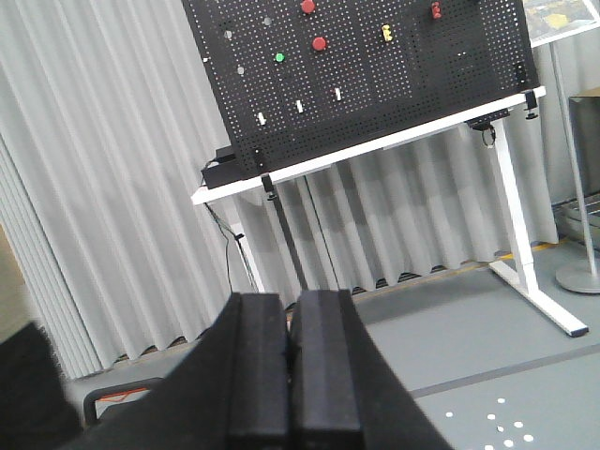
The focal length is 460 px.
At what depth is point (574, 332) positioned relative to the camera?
1.545 meters

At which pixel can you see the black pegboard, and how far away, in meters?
(422, 66), 1.426 meters

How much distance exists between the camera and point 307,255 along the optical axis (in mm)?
2239

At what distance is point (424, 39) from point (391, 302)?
1.216 m

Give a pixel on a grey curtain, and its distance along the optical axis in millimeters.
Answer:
(113, 187), 2209 millimeters

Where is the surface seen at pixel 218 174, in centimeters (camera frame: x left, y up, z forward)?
(23.7, 9.8, 151.8)

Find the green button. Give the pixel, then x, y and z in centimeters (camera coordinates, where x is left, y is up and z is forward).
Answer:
(279, 56), at (3.4, 45.1, 141.1)

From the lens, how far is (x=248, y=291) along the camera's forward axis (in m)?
2.303

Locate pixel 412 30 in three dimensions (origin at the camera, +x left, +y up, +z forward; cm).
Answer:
(-36.8, 52.5, 140.1)

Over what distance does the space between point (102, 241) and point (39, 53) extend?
0.887 meters

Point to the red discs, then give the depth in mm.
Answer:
(319, 44), 1398 mm

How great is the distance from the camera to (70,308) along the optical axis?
2.227m

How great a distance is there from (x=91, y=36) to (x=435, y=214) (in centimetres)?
176.1

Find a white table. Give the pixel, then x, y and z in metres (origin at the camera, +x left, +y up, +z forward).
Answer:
(375, 144), at (-0.264, 0.186, 1.442)

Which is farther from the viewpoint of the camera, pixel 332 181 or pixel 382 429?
pixel 332 181

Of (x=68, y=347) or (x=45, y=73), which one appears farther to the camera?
(x=68, y=347)

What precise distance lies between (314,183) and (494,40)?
3.203 ft

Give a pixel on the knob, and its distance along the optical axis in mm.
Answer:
[227, 35], 1392 mm

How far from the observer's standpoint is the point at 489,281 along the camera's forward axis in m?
2.075

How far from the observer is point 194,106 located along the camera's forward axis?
2.149 metres

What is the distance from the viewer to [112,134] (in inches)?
83.49

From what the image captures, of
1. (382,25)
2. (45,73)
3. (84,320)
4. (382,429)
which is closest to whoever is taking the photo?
(382,429)

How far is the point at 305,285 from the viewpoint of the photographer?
7.242 feet
